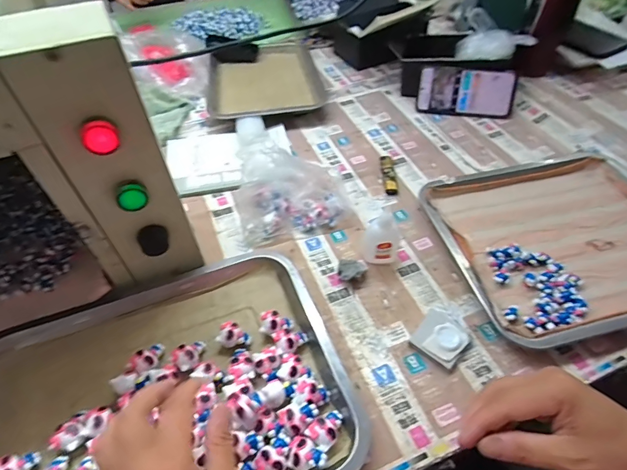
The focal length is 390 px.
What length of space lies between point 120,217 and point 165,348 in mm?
146

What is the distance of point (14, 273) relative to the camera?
45.6 centimetres

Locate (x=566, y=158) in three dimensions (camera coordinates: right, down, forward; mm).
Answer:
(377, -114, 576)

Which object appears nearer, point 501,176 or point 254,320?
point 254,320

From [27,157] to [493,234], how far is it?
52.3cm

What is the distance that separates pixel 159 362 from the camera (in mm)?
395

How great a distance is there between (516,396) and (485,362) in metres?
0.12

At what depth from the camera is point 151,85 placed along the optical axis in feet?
2.29

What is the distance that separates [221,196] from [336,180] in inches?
6.94

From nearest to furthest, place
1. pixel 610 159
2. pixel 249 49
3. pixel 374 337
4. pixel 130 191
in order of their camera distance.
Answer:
pixel 130 191, pixel 374 337, pixel 610 159, pixel 249 49

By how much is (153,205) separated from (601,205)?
1.880 ft

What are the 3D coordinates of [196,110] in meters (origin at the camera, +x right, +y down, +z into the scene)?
(-0.216, -0.230, 0.713)

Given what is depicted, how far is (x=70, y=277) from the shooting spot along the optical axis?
458 mm

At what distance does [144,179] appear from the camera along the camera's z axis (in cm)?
37.0

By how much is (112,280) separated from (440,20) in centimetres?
78.3

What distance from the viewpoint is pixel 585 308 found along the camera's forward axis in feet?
1.37

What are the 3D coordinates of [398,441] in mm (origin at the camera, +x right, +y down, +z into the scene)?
(78, 190, 354)

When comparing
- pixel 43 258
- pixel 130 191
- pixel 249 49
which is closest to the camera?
pixel 130 191

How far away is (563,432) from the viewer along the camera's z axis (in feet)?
0.89

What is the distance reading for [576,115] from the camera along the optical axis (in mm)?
590

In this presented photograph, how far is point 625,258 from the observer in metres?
0.47

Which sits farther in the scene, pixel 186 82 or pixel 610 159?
pixel 186 82

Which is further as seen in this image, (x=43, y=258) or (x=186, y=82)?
(x=186, y=82)
